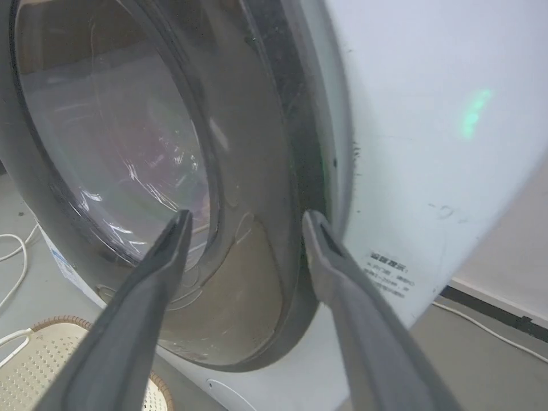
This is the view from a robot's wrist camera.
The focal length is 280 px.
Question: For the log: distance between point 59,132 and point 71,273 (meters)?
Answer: 0.376 meters

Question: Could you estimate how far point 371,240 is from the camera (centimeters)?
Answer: 17.6 centimeters

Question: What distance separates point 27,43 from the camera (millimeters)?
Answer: 253 millimeters

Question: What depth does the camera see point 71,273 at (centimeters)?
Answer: 55.3 centimeters

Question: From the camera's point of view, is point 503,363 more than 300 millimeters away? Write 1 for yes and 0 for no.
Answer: 1

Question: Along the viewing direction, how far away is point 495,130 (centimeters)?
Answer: 12.4 centimeters

